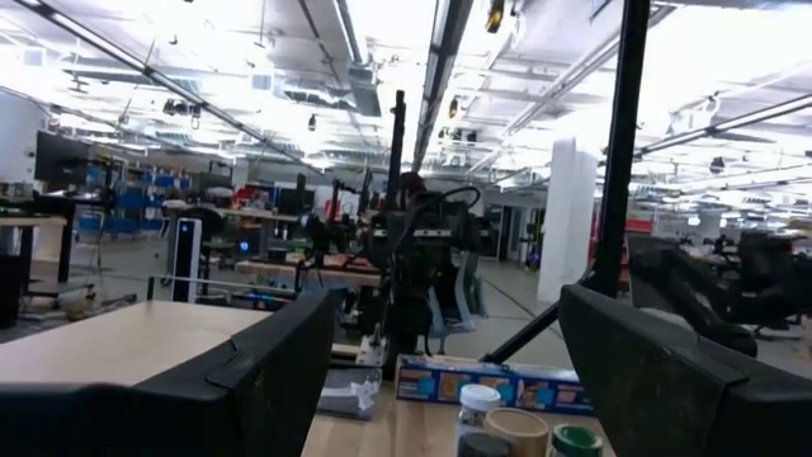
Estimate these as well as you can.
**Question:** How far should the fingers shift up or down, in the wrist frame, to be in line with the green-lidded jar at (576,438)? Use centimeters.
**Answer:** 25.4 centimetres down

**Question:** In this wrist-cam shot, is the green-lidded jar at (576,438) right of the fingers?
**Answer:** yes

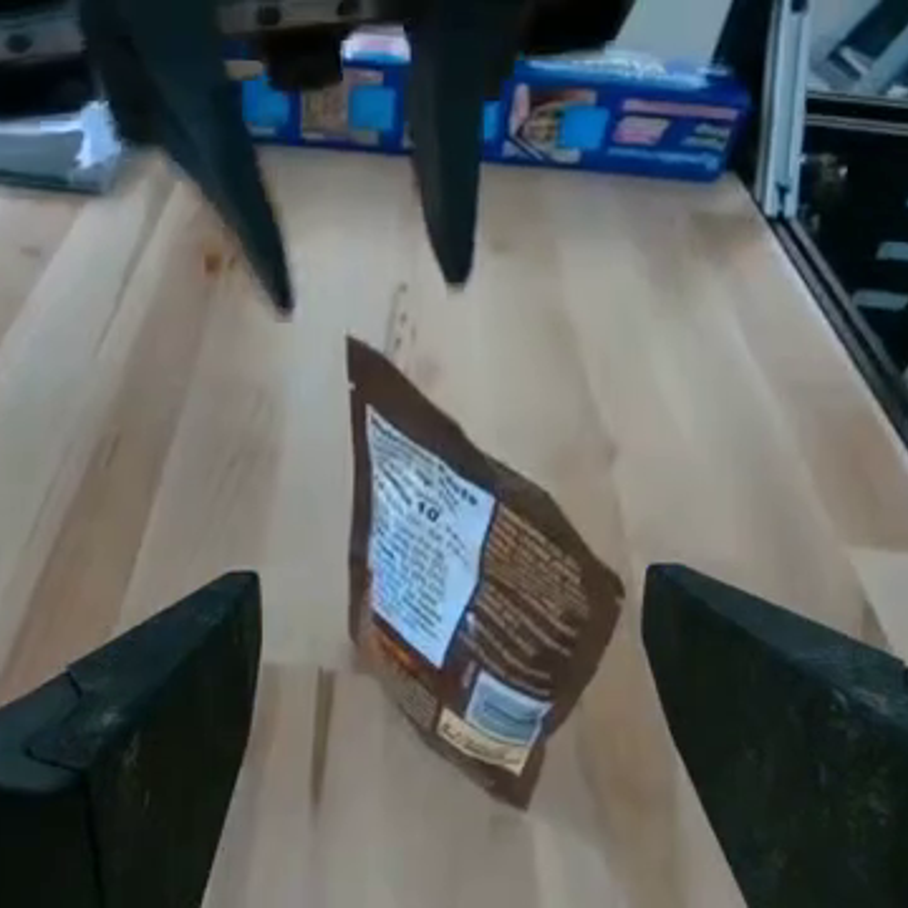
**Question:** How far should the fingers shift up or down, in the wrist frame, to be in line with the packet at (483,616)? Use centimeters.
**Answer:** 4.3 centimetres down

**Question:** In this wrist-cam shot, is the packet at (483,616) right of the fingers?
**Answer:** yes

